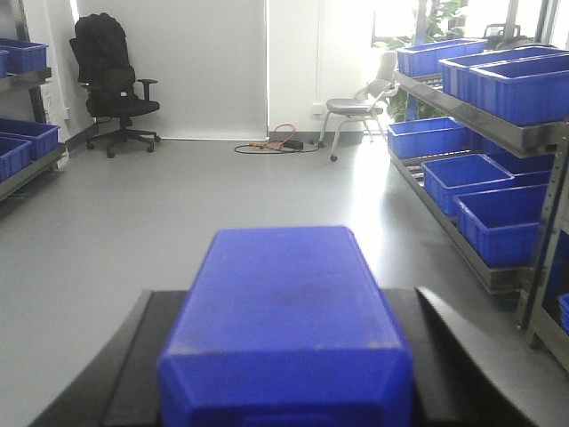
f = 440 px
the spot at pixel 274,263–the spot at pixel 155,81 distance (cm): 401.6
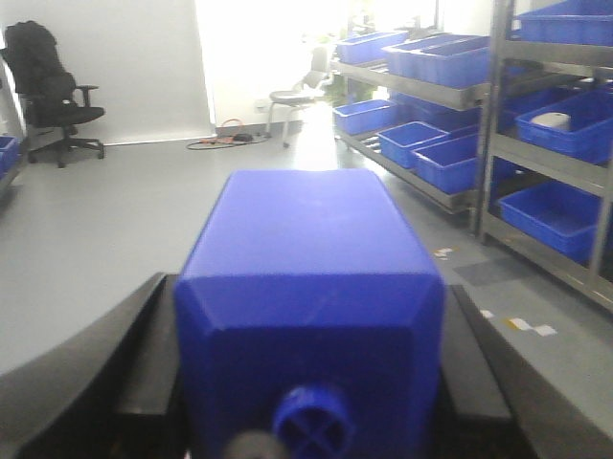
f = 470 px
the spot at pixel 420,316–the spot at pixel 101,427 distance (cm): 5.0
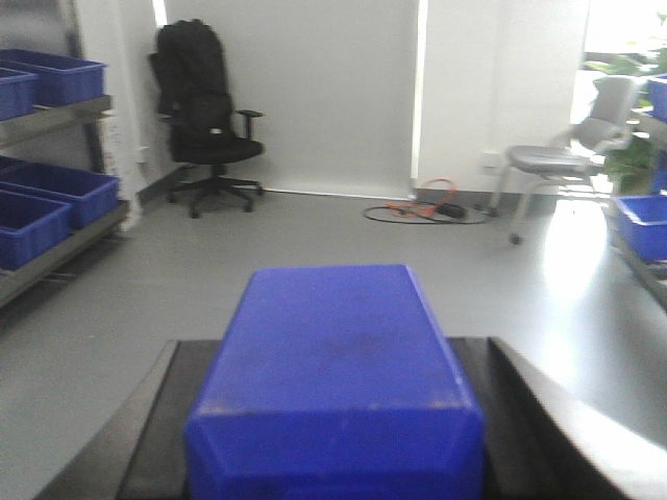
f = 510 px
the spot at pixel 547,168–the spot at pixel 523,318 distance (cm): 92.7
